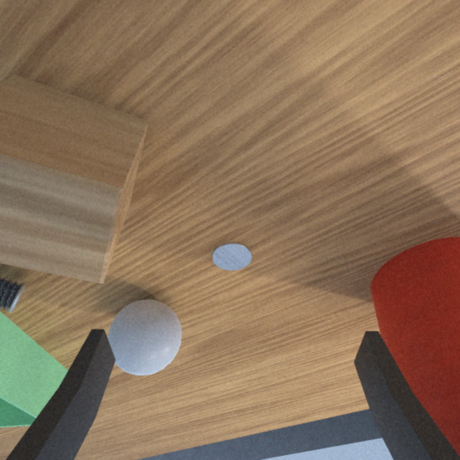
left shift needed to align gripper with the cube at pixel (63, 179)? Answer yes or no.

yes

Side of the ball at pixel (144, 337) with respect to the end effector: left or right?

left

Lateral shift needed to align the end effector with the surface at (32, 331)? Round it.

0.13 meters to the left

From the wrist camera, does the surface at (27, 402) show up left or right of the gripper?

left

